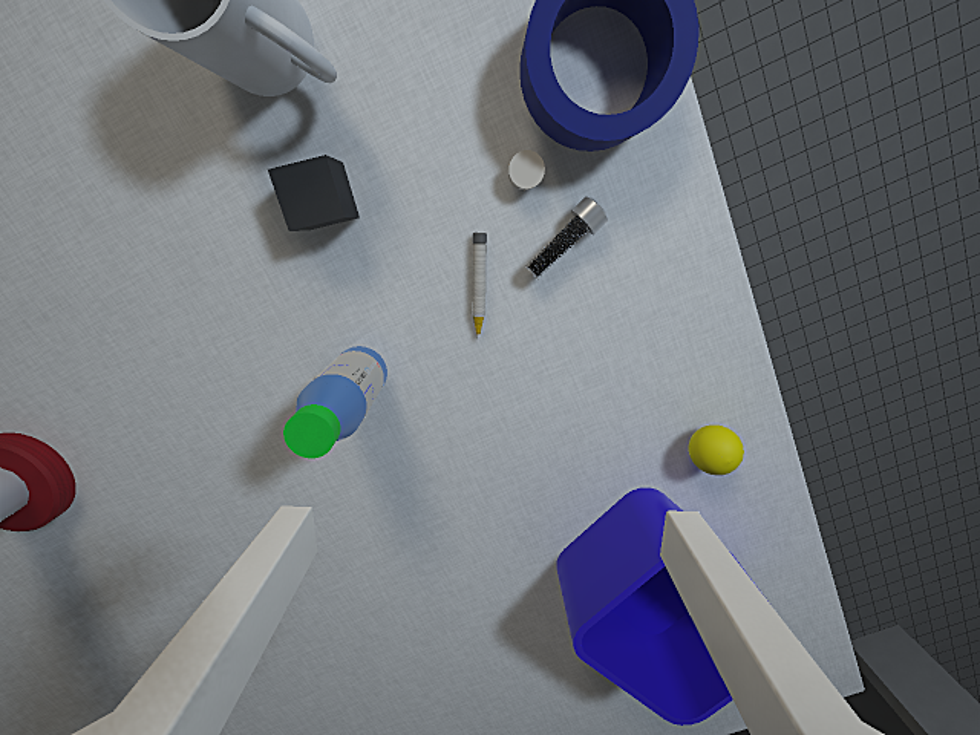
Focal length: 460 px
Q1. Tell me the along-axis distance from the gripper's tips to the mug. I need it in mm.
A1. The approach depth from the fingertips to the mug is about 194 mm.

Q2. From the gripper's perspective, how far above or below its aim is the cube (mm)?
A2. Viewed through the wrist-mounted camera, the cube is displaced vertically from the gripper's boresight by 88 mm up.

Q3. Left/right offset of the cap with respect to the end effector (mm)?
A3. With respect to the gripper tips, the lateral displacement of the cap is 25 mm to the right.

Q4. Tell me the along-axis distance from the gripper's tips to the bolt. I need it in mm.
A4. The gripper's remaining advance to be level with the bolt is 269 mm.

Q5. Am I closer to the surface at (x=588, y=548) or to the pen?
A5. Relative to the fingertips, the closer of the surface at (x=588, y=548) and the pen is the pen.

Q6. am i left of the cube
A6. No.

